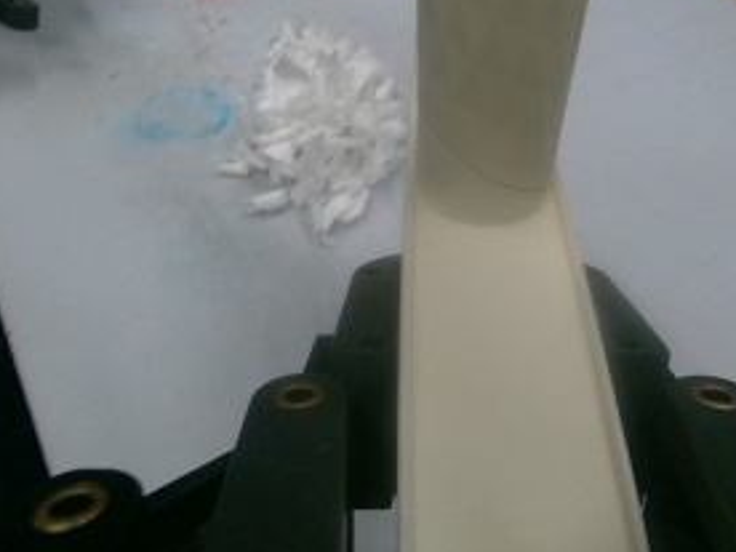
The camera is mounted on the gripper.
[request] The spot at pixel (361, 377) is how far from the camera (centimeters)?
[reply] ~8.0 centimeters
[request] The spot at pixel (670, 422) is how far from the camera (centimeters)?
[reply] ~6.6 centimeters
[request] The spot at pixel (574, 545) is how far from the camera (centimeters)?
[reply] ~6.3 centimeters
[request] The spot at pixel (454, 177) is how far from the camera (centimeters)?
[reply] ~9.5 centimeters
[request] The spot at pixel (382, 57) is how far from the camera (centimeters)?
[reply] ~35.0 centimeters
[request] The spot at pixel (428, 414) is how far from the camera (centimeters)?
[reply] ~7.5 centimeters
